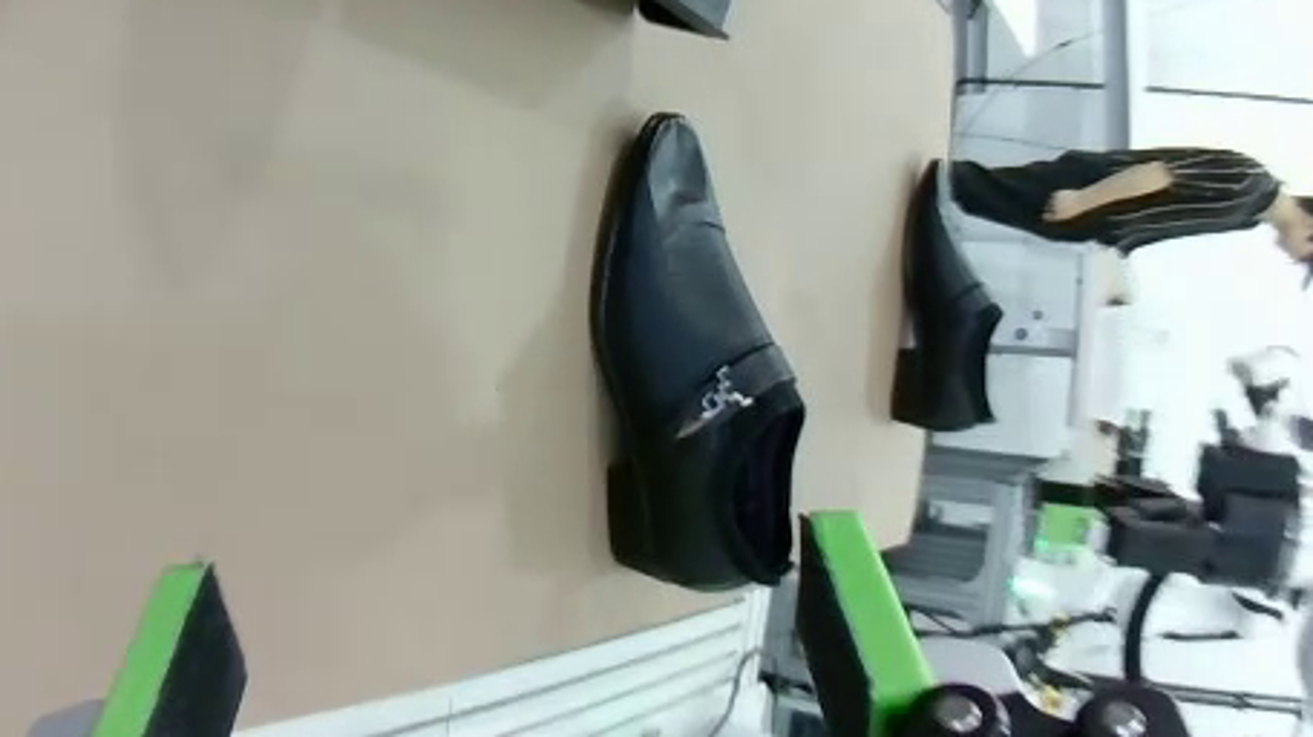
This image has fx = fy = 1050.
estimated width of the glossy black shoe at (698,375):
9.7 cm
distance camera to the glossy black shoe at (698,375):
54.7 cm
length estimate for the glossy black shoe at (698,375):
26.7 cm
